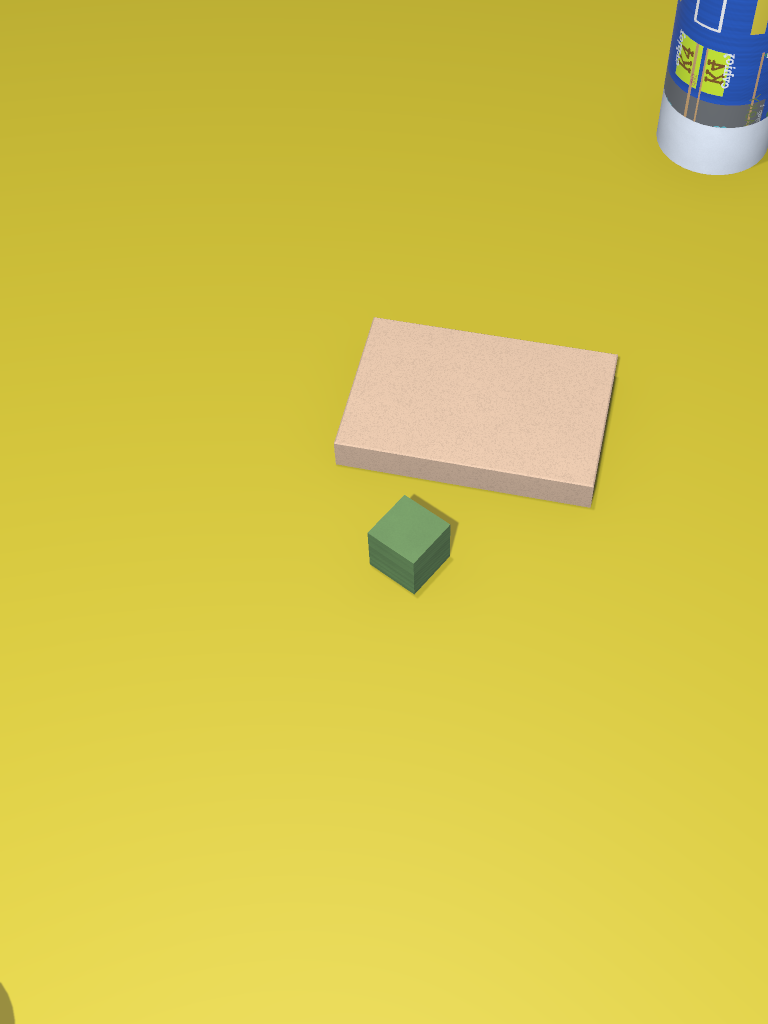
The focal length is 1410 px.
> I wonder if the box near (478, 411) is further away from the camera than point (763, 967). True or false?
true
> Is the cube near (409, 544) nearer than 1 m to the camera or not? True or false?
true
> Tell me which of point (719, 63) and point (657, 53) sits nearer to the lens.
point (719, 63)
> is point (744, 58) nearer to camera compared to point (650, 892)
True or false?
false
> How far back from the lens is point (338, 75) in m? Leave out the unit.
1.015
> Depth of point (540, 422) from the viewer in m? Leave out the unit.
0.804
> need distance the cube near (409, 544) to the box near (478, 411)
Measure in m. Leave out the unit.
0.106
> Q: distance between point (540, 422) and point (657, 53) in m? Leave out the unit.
0.369
